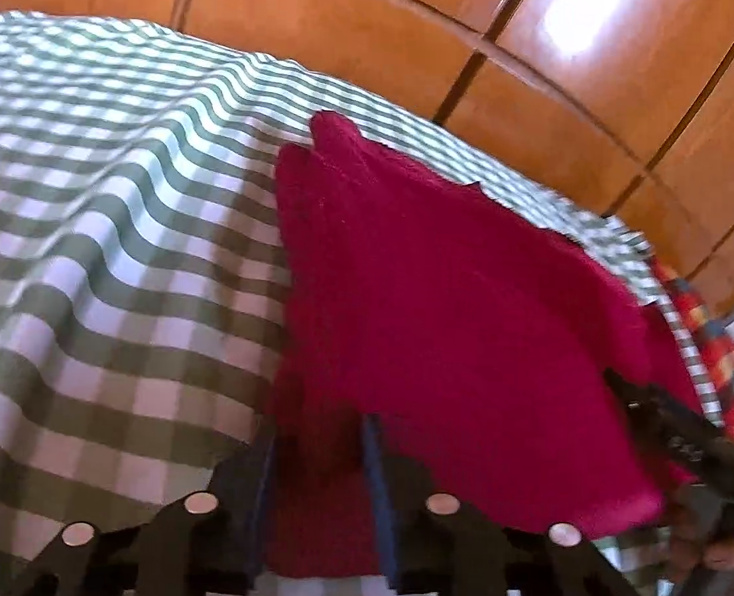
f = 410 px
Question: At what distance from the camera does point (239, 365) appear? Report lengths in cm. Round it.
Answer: 15 centimeters

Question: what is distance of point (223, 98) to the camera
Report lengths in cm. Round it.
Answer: 29 centimeters

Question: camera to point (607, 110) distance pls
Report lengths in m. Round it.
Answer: 0.53 meters

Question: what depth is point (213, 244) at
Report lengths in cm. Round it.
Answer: 19 centimeters

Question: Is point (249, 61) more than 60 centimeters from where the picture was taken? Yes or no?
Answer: no

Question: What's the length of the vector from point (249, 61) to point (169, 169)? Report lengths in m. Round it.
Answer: 0.24 meters

